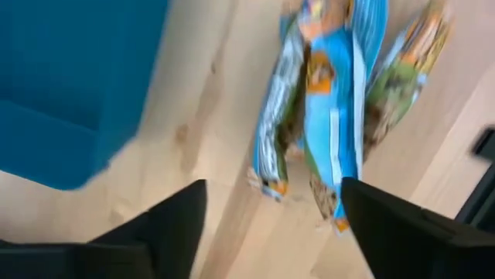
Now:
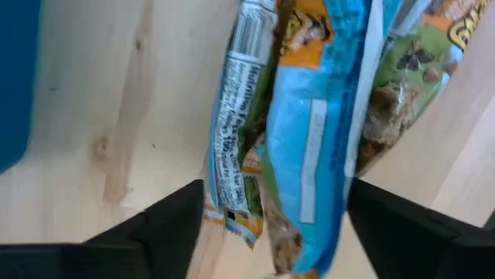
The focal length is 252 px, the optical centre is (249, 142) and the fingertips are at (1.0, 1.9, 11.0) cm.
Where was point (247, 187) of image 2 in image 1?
[278, 162]
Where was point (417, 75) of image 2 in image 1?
[396, 93]
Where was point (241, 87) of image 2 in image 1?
[279, 97]
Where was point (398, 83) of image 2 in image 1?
[385, 99]
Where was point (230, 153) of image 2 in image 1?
[269, 138]
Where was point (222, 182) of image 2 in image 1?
[263, 159]
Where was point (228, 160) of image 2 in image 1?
[268, 144]
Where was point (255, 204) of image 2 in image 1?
[283, 173]
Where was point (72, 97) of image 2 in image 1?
[168, 98]
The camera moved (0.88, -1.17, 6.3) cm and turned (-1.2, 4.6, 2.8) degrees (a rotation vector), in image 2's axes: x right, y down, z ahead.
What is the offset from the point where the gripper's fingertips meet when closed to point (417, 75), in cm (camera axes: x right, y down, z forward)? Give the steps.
Same point in image 1: (396, 93)
Lens distortion: small
Without the rotation = (396, 93) rotated by (1.2, -4.6, -2.8) degrees = (368, 83)
Parallax in x = 368 - 417 = -49 px
Pixels from centre = 368 - 249 = 119 px
Depth = (focal length · move right - pixels from centre · move ahead) / parallax = (252 · 0.88 - 119 · 6.3) / (-49) = (221.76 - 749.7) / (-49) = -527.94 / (-49) = 10.8 cm
Right of the camera = (x - centre x) · depth / focal length = (417 - 249) · 10.8 / 252 = 7.2 cm
Down from the camera = (y - centre y) · depth / focal length = (75 - 142) · 10.8 / 252 = -2.9 cm
Offset = (right, down, depth) - fingertips = (7.2, -2.9, 10.8) - (1.0, 1.9, 11.0) = (6.2, -4.8, -0.2) cm
Between the fingers? no
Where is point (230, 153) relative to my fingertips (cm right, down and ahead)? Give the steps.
Same point in image 1: (269, 138)
Lens distortion: small
Without the rotation = (269, 138) rotated by (1.2, -4.6, -2.8) degrees = (248, 132)
Parallax in y = 132 - 153 = -21 px
Pixels from centre = 132 - 142 = -10 px
Depth = (focal length · move down - pixels from centre · move ahead) / parallax = (252 · (-1.17) - (-10) · 6.3) / (-21) = (-294.84 - (-63)) / (-21) = -231.84 / (-21) = 11.0 cm
Right of the camera = (x - centre x) · depth / focal length = (230 - 249) · 11.0 / 252 = -0.8 cm
Down from the camera = (y - centre y) · depth / focal length = (153 - 142) · 11.0 / 252 = 0.5 cm
Offset = (right, down, depth) - fingertips = (-0.8, 0.5, 11.0) - (1.0, 1.9, 11.0) = (-1.8, -1.4, 0.0) cm
Between the fingers? maybe
